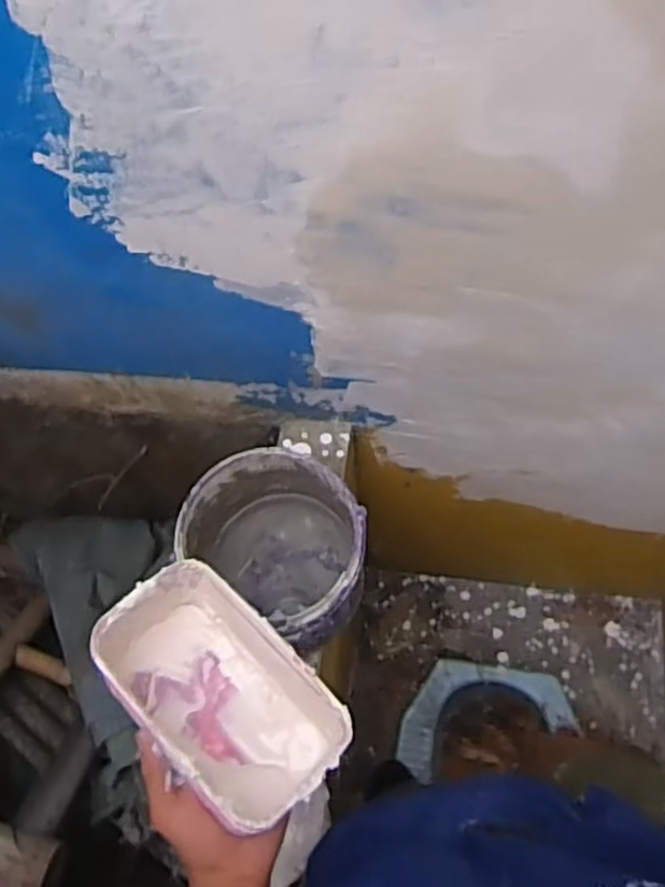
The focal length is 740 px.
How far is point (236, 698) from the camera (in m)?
0.520
